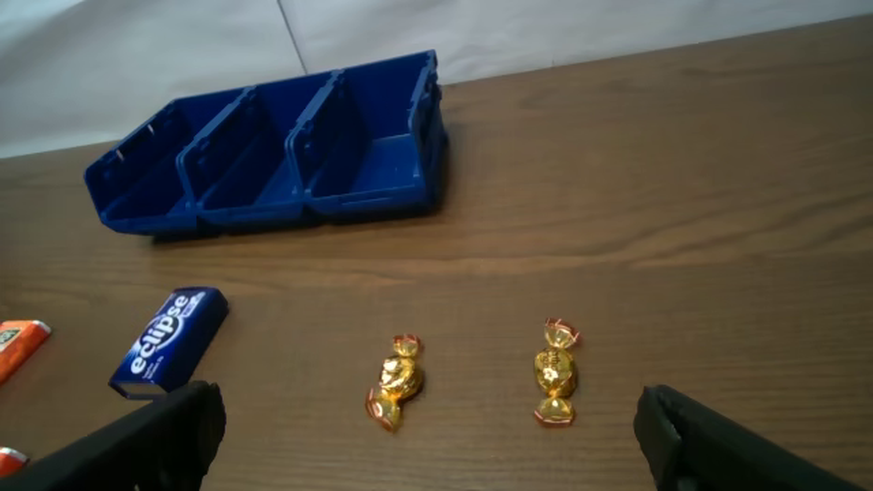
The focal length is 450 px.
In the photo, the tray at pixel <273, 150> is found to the left of the gripper.
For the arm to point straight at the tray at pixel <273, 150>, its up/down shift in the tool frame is 2.3 in down.
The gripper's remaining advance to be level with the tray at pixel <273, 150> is 15.5 in.
